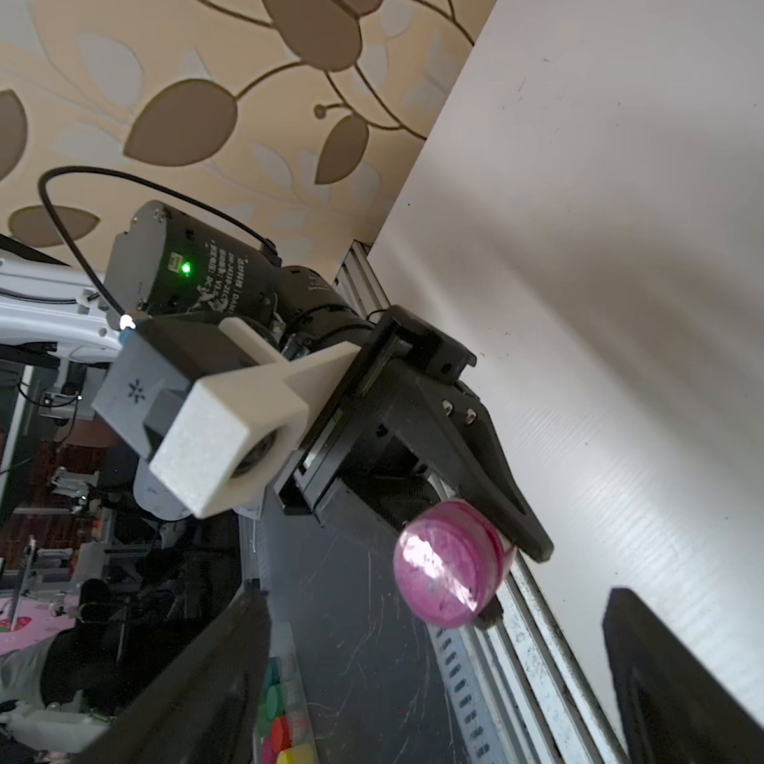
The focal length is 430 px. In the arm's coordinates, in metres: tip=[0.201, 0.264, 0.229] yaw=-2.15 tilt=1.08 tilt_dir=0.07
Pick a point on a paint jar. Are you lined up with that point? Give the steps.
Paint jar: pixel (454, 558)
Where the gripper would land, going straight down: (737, 568)
Offset right in the picture ≈ -0.021 m
Offset up in the picture ≈ 0.010 m
Picture right, in the arm's axes = (cos(yaw), sin(yaw)) = (cos(-2.15), sin(-2.15)) = (-0.547, -0.837)
Picture up, in the arm's axes = (-sin(yaw), cos(yaw)) = (0.837, -0.547)
Move = offset right × picture right + offset up × picture up = -0.021 × (-0.547, -0.837) + 0.010 × (0.837, -0.547) = (0.020, 0.012) m
New position = tip + move = (0.201, 0.264) + (0.020, 0.012) = (0.221, 0.276) m
Length of the move = √(0.020² + 0.012²) = 0.023 m
Lined up (within 0.02 m)? 0.023 ≥ 0.02, so no
